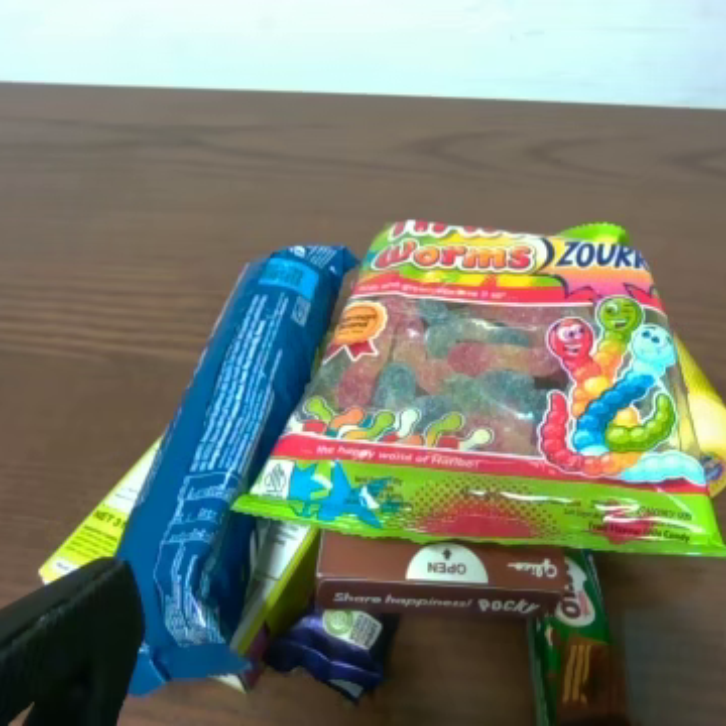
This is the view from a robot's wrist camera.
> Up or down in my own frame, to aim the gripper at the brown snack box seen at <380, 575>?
Down.
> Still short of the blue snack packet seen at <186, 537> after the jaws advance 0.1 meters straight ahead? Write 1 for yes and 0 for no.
0
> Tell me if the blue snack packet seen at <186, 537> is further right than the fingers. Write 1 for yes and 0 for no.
0
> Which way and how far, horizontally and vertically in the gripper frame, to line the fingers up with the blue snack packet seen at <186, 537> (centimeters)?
Left by 7.0 centimeters, down by 5.2 centimeters.
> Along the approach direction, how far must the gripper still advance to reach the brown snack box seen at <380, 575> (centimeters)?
Approximately 7.4 centimeters.
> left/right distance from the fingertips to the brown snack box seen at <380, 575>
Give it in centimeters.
Left by 1.6 centimeters.
